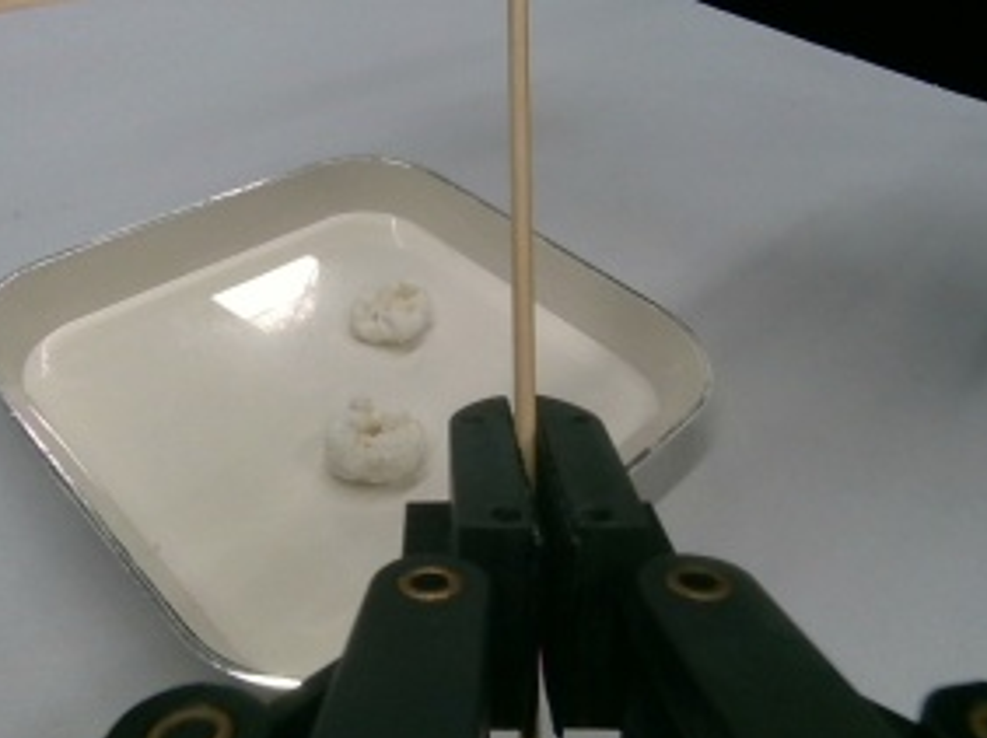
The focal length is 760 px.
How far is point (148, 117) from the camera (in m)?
0.307
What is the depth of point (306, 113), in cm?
32.1
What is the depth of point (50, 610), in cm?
15.5
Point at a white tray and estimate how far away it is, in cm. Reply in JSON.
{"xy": [166, 355], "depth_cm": 20.8}
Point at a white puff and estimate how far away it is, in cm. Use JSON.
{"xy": [376, 438], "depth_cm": 17.8}
